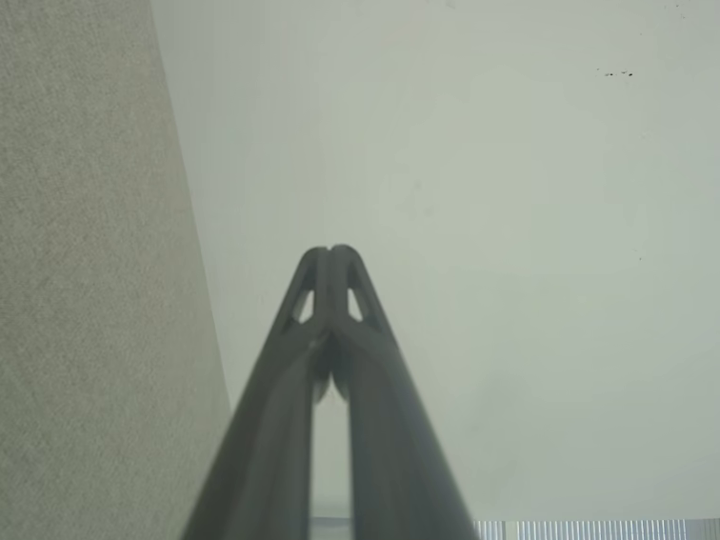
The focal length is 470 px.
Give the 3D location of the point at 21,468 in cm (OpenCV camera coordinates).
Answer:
(-14.8, 8.7, 20.1)

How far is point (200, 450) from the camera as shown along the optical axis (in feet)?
1.454

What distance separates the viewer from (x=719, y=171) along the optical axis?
0.675 m

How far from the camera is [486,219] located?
71.0cm

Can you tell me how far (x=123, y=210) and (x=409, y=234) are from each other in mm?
497

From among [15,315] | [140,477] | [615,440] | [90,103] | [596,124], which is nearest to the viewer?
[15,315]

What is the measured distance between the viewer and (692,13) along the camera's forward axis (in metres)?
0.539

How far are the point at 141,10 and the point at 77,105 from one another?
0.116m

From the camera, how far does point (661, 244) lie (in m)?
0.750

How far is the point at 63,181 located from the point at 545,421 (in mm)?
1000

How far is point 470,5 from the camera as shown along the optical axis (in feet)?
1.717

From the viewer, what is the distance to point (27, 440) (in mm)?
203

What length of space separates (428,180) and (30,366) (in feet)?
1.810

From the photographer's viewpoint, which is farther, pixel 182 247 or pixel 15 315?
pixel 182 247

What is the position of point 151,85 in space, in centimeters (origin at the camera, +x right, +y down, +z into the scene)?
(-14.9, -13.2, 31.4)

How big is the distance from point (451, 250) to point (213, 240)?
14.78 inches

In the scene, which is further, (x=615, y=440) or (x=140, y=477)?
(x=615, y=440)

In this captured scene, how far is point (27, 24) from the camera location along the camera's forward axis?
0.185m

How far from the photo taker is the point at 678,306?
780 mm

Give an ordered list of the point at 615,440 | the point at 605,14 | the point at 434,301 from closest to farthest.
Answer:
the point at 605,14 → the point at 434,301 → the point at 615,440

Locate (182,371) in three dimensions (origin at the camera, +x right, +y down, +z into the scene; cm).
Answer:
(-14.9, 8.5, 39.0)

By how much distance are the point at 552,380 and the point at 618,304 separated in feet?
0.694
